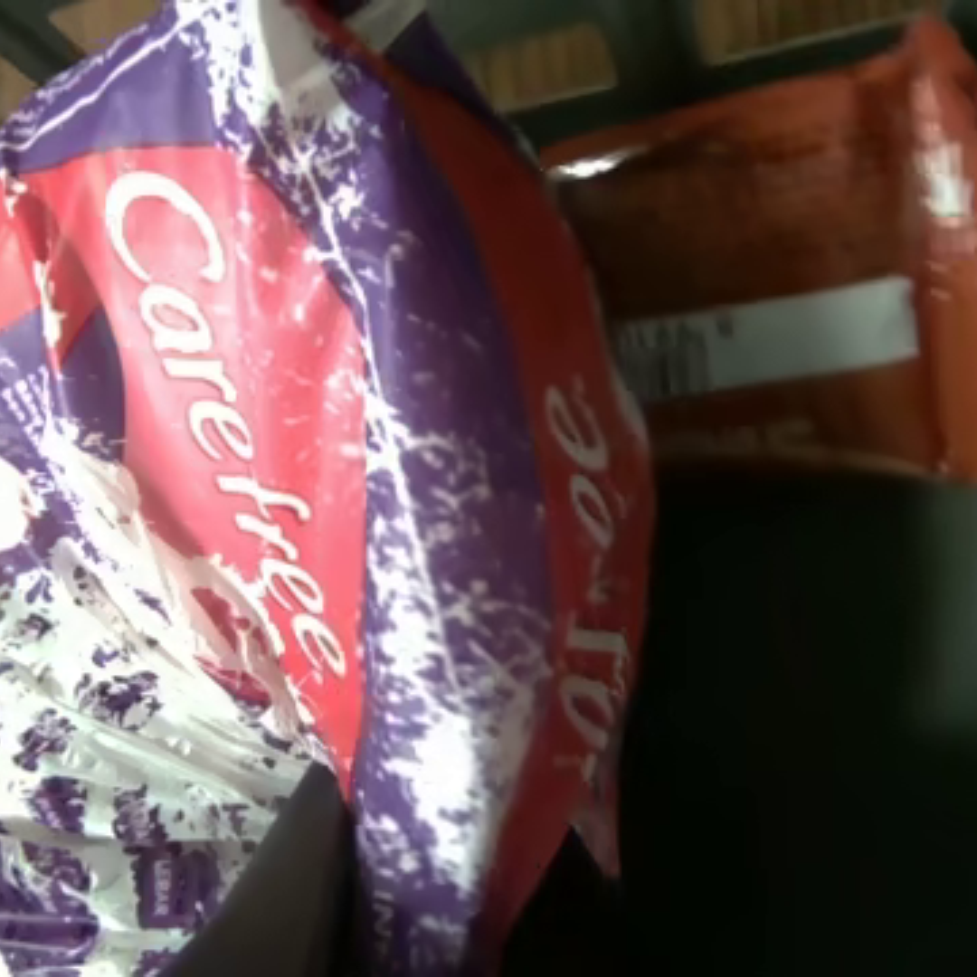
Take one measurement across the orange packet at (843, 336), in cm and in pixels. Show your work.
Real size ≈ 4.6 cm
Edge pixels: (757, 90), (890, 471)
Apparent size = √((890 - 757)² + (471 - 90)²) = 404 px
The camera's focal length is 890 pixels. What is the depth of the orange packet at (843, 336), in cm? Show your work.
Depth = focal length · real size / apparent size = 890 · 4.6 / 404 = 10.1 cm
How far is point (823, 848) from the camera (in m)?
0.106
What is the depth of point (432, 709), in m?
0.062
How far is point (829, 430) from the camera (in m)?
0.100
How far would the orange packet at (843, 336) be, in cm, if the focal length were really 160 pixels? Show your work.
Depth = focal length · real size / apparent size = 160 · 4.6 / 404 = 1.8 cm
